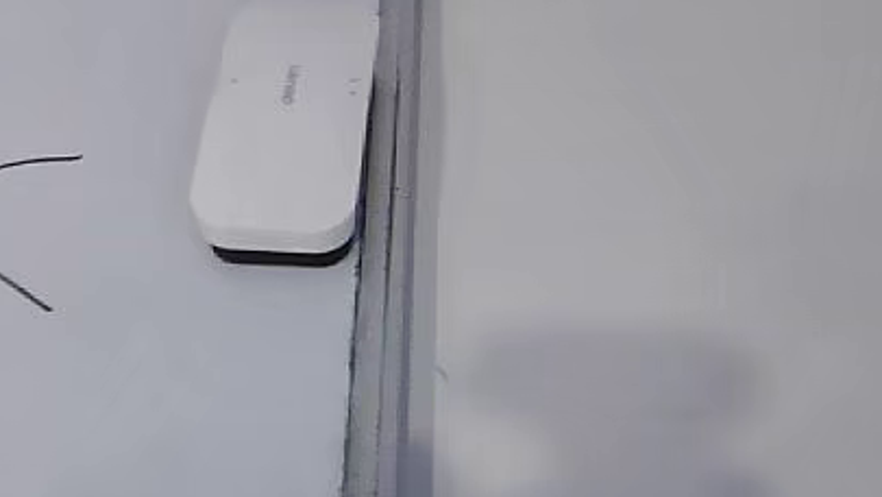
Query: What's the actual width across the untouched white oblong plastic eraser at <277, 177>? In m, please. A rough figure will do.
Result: 0.06m.
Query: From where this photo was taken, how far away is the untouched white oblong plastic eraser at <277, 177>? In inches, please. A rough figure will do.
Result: 16in.
